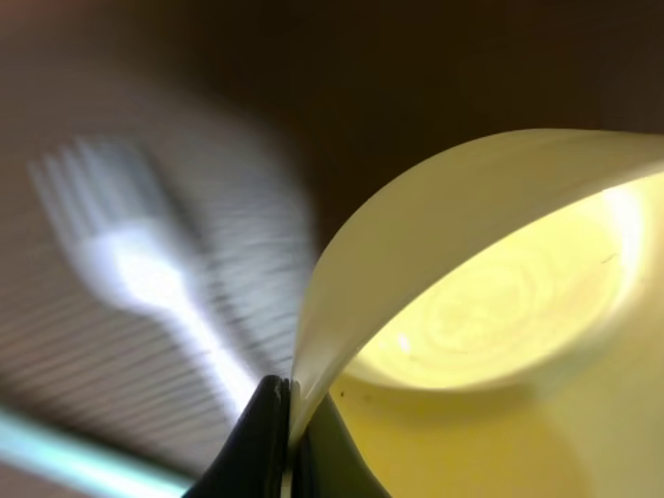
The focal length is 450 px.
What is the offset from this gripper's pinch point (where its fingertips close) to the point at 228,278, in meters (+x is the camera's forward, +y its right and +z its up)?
(0.048, -0.023, 0.025)

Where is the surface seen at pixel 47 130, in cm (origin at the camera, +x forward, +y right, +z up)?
(11.6, -7.9, 3.3)

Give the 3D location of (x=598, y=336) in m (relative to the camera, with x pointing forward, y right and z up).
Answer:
(0.147, 0.082, -0.027)

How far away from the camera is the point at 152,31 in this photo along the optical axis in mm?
108

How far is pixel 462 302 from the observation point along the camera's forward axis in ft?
0.462

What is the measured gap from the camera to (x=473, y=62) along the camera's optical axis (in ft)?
0.389

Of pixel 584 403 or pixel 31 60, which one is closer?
pixel 31 60

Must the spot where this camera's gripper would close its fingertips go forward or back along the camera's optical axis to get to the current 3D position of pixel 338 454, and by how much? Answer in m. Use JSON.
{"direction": "back", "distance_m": 0.030}

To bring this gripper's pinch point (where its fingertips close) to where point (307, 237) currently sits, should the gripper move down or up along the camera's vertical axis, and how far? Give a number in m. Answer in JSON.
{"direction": "up", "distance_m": 0.038}

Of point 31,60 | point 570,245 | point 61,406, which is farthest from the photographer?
point 61,406

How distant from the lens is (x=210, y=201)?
13.0cm

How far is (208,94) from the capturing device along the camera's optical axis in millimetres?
116

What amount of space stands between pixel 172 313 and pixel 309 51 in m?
0.092

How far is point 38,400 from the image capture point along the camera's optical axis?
16.0 centimetres

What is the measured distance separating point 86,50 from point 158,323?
0.282ft

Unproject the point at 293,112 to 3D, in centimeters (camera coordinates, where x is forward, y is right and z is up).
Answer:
(12.0, -1.0, 3.7)

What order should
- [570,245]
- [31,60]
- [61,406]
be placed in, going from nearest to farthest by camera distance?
1. [31,60]
2. [570,245]
3. [61,406]

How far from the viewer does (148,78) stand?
113 mm

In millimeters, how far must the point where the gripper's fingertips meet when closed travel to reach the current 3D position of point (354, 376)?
55

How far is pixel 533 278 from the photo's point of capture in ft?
0.457

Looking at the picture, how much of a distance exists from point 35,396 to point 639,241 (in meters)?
0.208

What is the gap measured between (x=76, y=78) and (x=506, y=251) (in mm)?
128

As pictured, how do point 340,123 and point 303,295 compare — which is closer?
point 340,123

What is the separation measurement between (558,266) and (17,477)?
22.5 cm

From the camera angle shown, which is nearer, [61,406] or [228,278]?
[228,278]

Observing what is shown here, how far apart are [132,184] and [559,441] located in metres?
0.152

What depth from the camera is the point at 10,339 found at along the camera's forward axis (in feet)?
0.481
